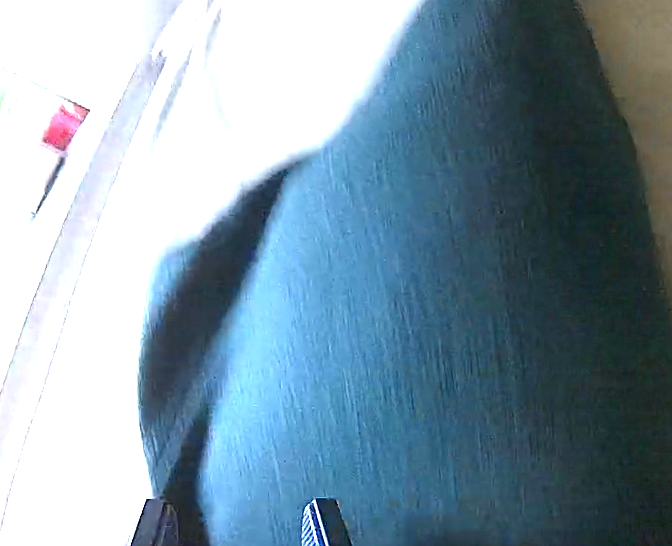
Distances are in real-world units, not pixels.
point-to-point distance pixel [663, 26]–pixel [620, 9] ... 2 cm
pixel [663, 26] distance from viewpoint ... 17 cm
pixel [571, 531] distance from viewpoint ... 11 cm
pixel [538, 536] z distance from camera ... 11 cm
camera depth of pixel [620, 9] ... 19 cm
